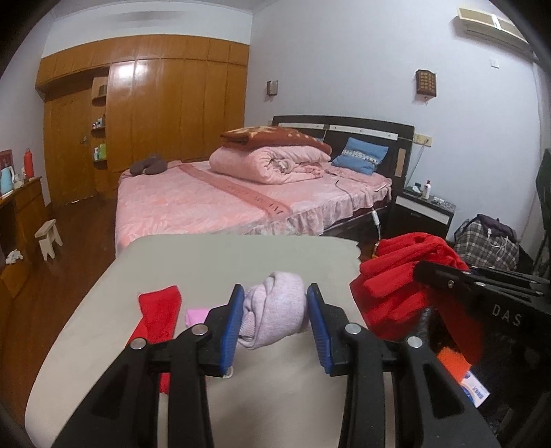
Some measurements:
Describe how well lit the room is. Bright and evenly lit
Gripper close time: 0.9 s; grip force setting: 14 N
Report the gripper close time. 0.9 s
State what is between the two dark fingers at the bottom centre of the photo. A crumpled whitish bundle that looks like cloth is between the fingers.
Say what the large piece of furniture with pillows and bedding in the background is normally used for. Sleeping
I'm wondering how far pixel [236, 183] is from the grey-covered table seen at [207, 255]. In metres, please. 0.83 m
